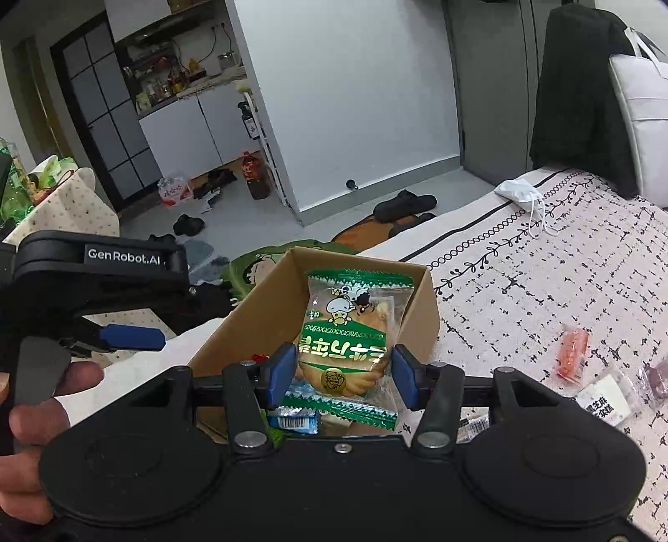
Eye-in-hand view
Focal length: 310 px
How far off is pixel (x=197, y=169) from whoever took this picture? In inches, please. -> I'd estimate 86.0 inches.
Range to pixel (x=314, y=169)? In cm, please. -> The camera is 130.6 centimeters from pixel (x=314, y=169).
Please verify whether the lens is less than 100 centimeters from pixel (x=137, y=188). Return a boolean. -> False
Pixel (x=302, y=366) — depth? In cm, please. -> Estimated at 13.4 centimeters.
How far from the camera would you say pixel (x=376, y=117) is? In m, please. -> 1.262 meters from the camera.
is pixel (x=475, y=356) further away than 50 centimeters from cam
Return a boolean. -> False
